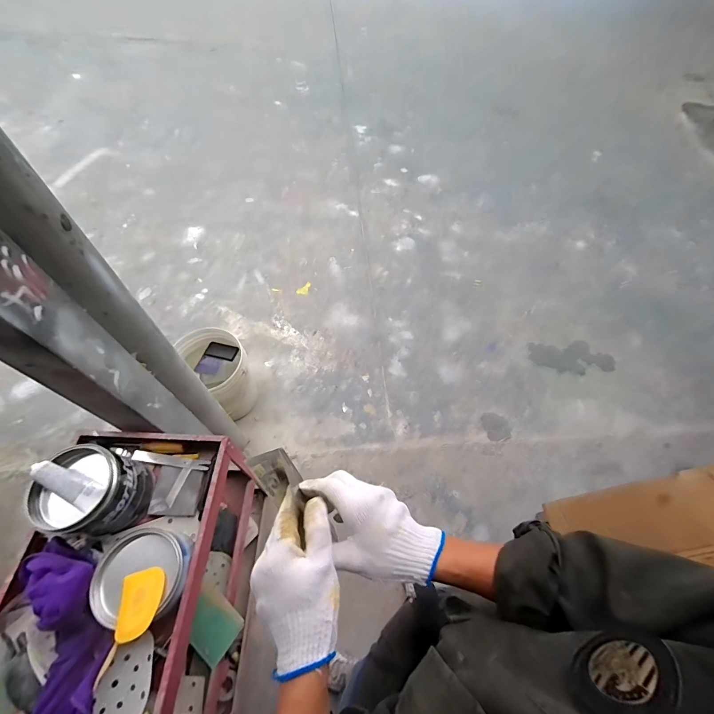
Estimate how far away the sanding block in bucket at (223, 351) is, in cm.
145.5
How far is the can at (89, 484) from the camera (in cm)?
67.5
